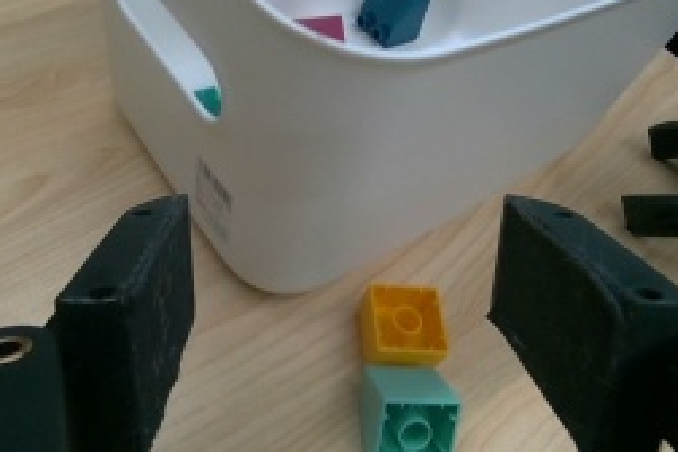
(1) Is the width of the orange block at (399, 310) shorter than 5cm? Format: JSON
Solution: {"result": true}
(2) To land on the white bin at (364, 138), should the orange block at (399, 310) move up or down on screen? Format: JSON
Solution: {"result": "up"}
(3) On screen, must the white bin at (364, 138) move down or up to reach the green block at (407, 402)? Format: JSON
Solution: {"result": "down"}
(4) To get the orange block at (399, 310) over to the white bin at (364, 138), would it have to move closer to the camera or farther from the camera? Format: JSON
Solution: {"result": "closer"}
